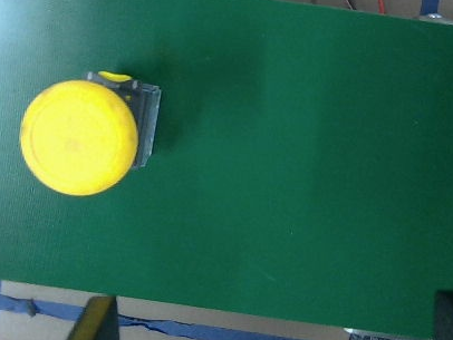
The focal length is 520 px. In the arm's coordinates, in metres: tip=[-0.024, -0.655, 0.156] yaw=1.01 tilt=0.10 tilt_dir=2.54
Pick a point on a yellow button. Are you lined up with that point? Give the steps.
Yellow button: at (79, 132)
Going straight down, the gripper lands at: (259, 238)
Offset right in the picture ≈ -0.067 m
Offset up in the picture ≈ 0.054 m
Picture right, in the arm's axes = (cos(yaw), sin(yaw)) = (cos(1.01), sin(1.01)) = (0.532, 0.847)
Picture up, in the arm's axes = (-sin(yaw), cos(yaw)) = (-0.847, 0.532)
Move = offset right × picture right + offset up × picture up = -0.067 × (0.532, 0.847) + 0.054 × (-0.847, 0.532) = (-0.081, -0.028) m
New position = tip + move = (-0.024, -0.655) + (-0.081, -0.028) = (-0.105, -0.683) m
Distance to move = √((-0.081)² + (-0.028)²) = 0.086 m
Lined up (within 0.02 m)? 0.086 ≥ 0.02, so no
